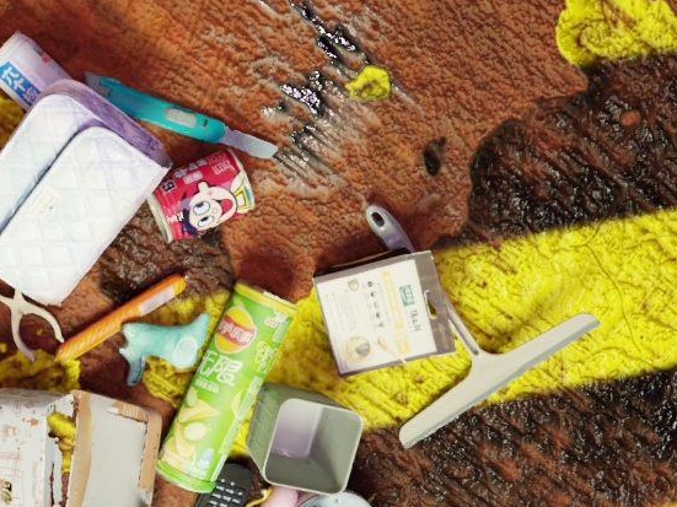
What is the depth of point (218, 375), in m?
1.129
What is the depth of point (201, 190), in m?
1.085
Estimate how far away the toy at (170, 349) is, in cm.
116.1
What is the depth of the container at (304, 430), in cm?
117.0
